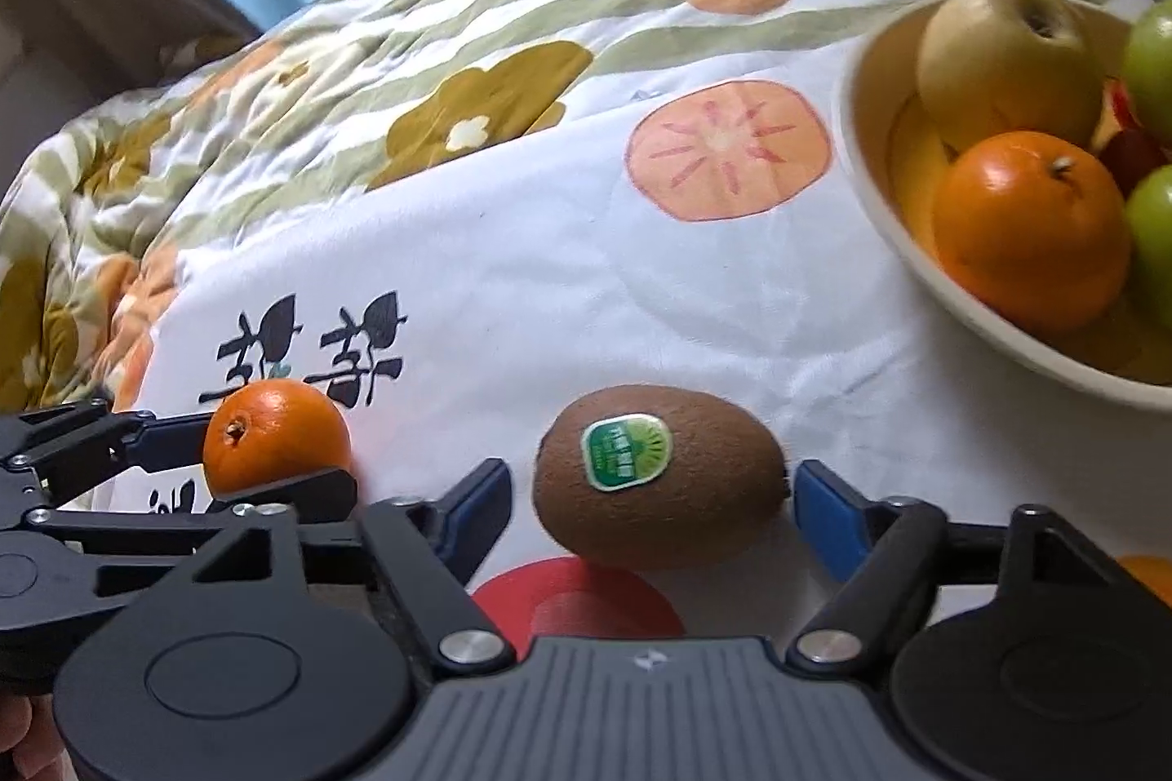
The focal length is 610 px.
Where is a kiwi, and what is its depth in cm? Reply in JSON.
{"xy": [659, 486], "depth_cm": 12.0}
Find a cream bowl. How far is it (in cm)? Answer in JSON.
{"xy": [1046, 354], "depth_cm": 12.7}
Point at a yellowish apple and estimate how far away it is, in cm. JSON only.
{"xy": [1008, 58], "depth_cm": 15.0}
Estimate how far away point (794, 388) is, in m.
0.176
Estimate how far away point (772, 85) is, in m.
0.249
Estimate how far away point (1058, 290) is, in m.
0.129
